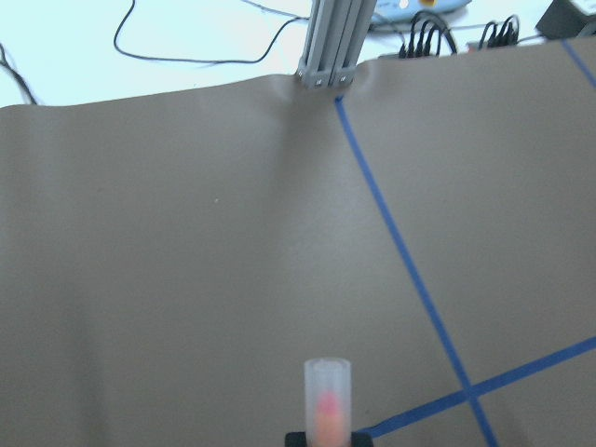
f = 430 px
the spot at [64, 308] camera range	36.9 cm
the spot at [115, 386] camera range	34.7 cm
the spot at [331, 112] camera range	52.3 cm
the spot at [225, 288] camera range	40.0 cm
